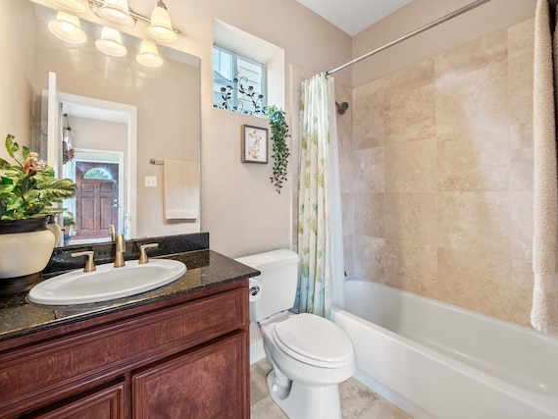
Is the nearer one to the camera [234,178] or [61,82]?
[61,82]

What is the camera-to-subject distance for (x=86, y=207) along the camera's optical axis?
3.90ft

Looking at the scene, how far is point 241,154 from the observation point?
1.68 meters

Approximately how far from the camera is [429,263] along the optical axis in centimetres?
188

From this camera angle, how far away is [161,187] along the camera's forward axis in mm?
1375

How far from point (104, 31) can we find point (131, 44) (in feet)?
0.39

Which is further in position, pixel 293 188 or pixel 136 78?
pixel 293 188

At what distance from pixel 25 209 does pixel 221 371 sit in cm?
93

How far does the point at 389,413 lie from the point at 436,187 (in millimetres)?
1453

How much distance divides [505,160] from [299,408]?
1.85 meters

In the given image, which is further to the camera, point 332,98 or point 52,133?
point 332,98

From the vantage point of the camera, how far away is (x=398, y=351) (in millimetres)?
1337

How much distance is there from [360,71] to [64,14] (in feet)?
6.93

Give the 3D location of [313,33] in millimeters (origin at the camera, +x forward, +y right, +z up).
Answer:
(2043, 282, 1440)

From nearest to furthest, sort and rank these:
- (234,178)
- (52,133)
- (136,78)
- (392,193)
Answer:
(52,133) → (136,78) → (234,178) → (392,193)

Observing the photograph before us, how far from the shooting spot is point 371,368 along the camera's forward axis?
1.47 metres

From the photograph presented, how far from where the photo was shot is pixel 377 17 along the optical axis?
2.10m

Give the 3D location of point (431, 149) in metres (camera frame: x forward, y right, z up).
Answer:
(1.83, 1.12, 0.44)

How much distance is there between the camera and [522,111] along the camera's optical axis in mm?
1440

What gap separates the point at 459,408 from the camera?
1.12 meters

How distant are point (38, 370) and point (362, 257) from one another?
2.16 metres

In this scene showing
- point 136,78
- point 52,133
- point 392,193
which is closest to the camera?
point 52,133

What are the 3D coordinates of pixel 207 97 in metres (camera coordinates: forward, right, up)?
(1.53, -0.44, 0.69)
